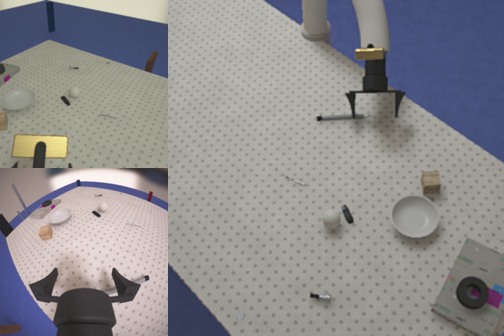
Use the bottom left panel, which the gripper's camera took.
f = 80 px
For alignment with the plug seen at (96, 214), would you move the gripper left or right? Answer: The plug seen at (96, 214)? right.
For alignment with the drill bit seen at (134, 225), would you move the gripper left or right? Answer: The drill bit seen at (134, 225)? right.
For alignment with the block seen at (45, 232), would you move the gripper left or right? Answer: The block seen at (45, 232)? left.
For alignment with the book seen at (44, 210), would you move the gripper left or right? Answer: The book seen at (44, 210)? left.
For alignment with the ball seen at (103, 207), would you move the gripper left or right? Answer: The ball seen at (103, 207)? right.
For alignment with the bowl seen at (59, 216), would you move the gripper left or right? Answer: The bowl seen at (59, 216)? left.
